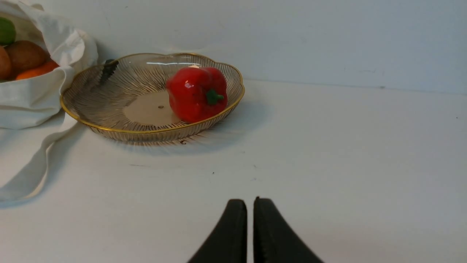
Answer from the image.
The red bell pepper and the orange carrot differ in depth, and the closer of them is the red bell pepper.
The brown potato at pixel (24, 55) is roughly 0.050 m across.
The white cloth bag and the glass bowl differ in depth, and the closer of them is the white cloth bag.
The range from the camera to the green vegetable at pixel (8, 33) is 0.467 m.
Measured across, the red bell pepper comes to 0.075 m.
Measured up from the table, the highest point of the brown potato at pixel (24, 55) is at 0.070 m.
